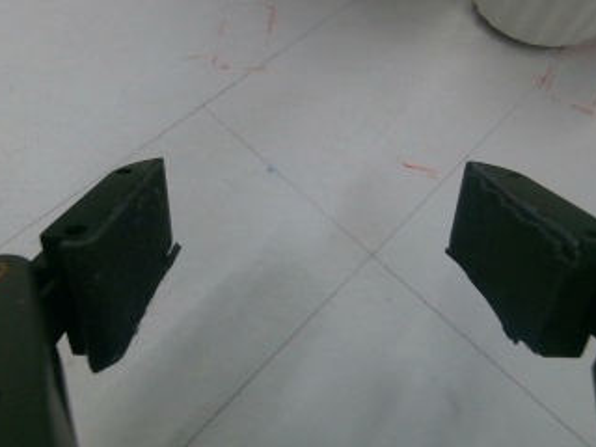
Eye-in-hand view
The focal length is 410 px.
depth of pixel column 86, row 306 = 7.3 centimetres
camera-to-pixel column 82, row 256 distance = 7.0 centimetres
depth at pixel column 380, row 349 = 12.9 centimetres
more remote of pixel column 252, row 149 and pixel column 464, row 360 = Pixel column 252, row 149
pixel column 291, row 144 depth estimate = 16.2 centimetres
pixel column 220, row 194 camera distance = 15.0 centimetres
